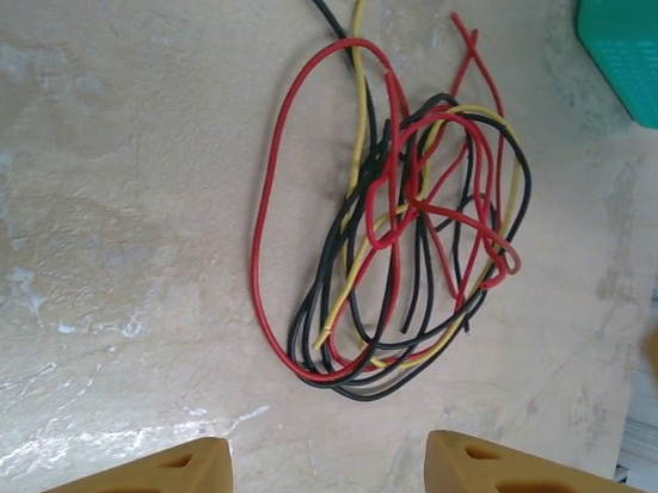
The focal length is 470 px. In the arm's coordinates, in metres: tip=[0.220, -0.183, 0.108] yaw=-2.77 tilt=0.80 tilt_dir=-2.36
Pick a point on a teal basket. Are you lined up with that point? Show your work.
Teal basket: at (647, 44)
Going straight down, the gripper lands at: (136, 348)
Gap right in the picture ≈ 0.336 m
Gap up in the picture ≈ 0.160 m
Picture right, in the arm's axes = (cos(yaw), sin(yaw)) = (cos(-2.77), sin(-2.77)) = (-0.932, -0.363)
Picture up, in the arm's axes = (-sin(yaw), cos(yaw)) = (0.363, -0.932)
Move = gap right · picture right + gap up · picture up = 0.336 · (-0.932, -0.363) + 0.160 · (0.363, -0.932) = (-0.255, -0.271) m
New position = tip + move = (0.220, -0.183) + (-0.255, -0.271) = (-0.035, -0.454) m
Length of the move = √((-0.255)² + (-0.271)²) = 0.372 m
Lined up (within 0.02 m)? 0.372 ≥ 0.02, so no
